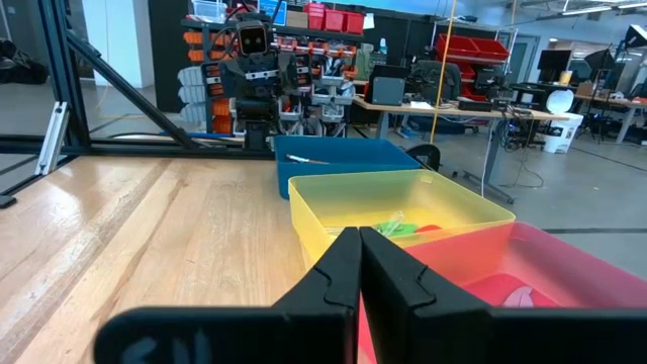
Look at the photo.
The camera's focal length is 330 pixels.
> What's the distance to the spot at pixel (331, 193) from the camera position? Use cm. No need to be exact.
~50 centimeters.
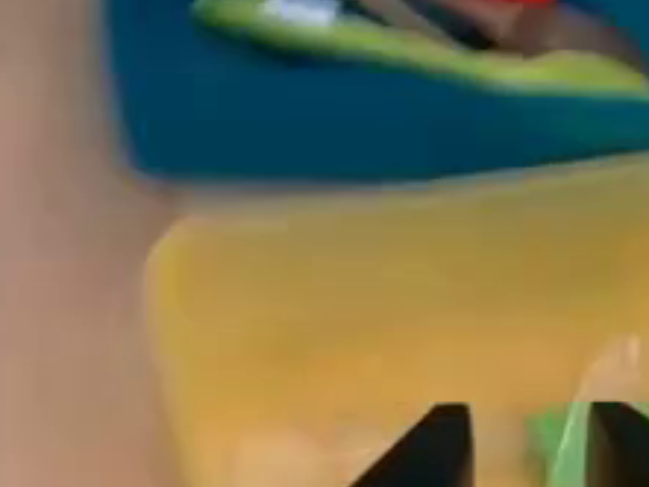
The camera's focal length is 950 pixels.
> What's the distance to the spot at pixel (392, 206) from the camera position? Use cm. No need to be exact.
~29 centimeters.
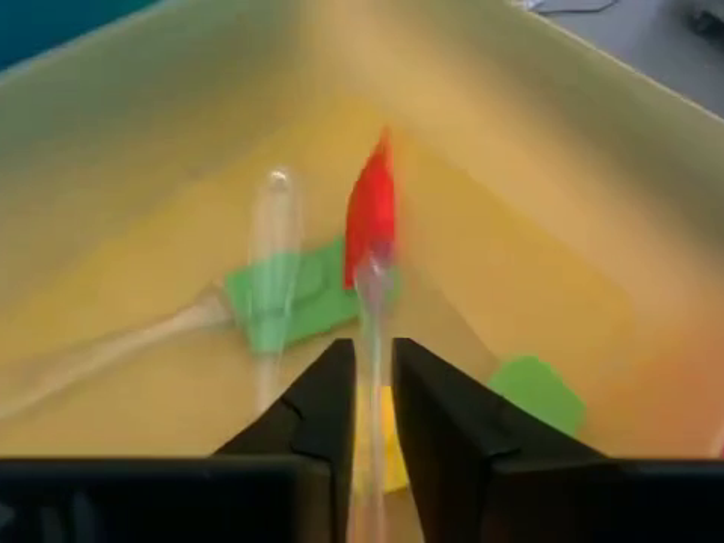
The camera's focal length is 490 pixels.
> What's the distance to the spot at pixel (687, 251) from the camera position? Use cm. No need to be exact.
~18 centimeters.
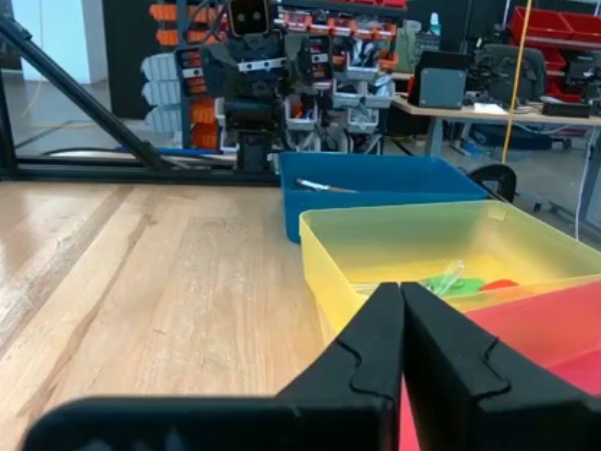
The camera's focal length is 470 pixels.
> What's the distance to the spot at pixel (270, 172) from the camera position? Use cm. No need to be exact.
~76 centimeters.
